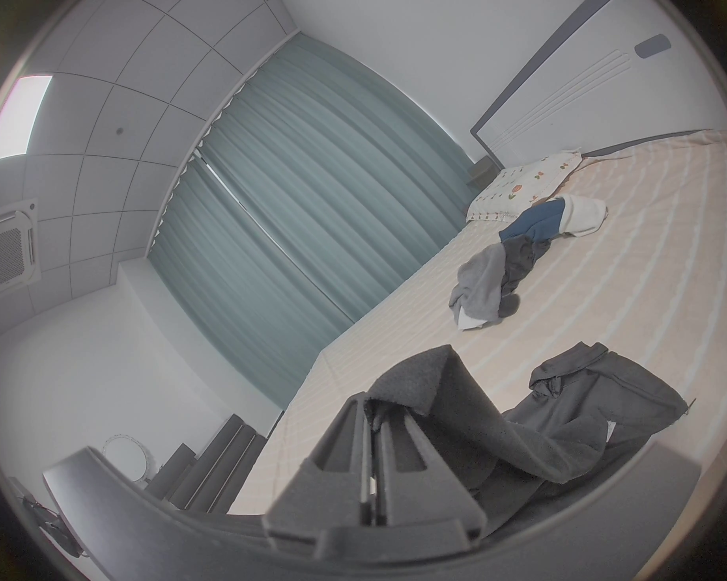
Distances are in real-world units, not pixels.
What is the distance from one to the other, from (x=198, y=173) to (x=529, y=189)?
274.0 cm

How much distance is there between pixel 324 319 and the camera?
6.115ft

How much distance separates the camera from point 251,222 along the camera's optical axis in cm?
169.0

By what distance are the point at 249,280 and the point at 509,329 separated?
2.069 m

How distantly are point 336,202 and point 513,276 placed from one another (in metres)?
1.439

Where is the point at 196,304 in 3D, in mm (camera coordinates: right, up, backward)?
(-2007, -178, -2037)

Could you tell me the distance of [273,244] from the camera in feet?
5.649

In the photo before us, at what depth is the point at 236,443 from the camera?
1616 mm

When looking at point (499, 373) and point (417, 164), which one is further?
point (417, 164)

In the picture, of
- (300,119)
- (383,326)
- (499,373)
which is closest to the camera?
(499,373)

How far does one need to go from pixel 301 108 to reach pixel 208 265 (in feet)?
5.901

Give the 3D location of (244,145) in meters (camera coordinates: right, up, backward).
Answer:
(-1.118, 1.350, -1.490)

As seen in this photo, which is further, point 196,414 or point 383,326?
point 196,414

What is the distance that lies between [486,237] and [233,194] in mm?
2084

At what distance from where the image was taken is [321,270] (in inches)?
68.44

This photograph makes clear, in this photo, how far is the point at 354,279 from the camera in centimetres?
172.7

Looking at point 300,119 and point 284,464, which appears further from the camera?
point 300,119

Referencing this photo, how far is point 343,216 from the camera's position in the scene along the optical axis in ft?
5.224

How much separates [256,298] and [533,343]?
83.03 inches

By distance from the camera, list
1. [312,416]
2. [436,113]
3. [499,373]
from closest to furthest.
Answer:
[499,373] → [312,416] → [436,113]

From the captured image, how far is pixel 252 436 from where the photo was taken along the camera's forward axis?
1.791 metres

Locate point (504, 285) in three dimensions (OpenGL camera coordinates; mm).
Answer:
(343, 10, -433)

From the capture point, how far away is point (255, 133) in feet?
4.753
